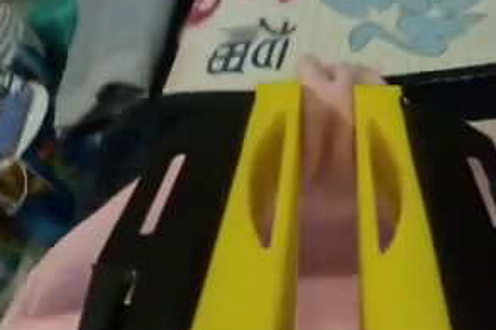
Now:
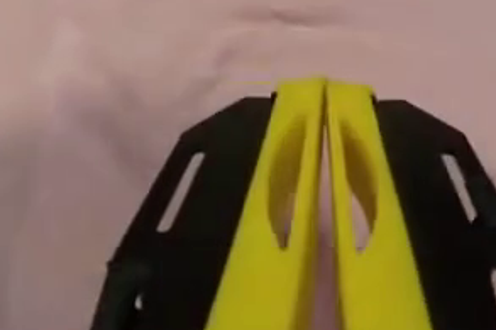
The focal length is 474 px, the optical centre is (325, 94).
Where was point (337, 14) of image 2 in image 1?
out of view
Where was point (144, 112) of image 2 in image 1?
out of view
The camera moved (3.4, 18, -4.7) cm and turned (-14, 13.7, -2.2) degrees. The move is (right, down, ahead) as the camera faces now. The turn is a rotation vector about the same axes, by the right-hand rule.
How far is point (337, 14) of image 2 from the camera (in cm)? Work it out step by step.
In image 1: out of view, so can't triangulate
Estimated depth ≈ 36.7 cm
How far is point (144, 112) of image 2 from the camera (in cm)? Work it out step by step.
In image 1: out of view, so can't triangulate
Estimated depth ≈ 32.8 cm
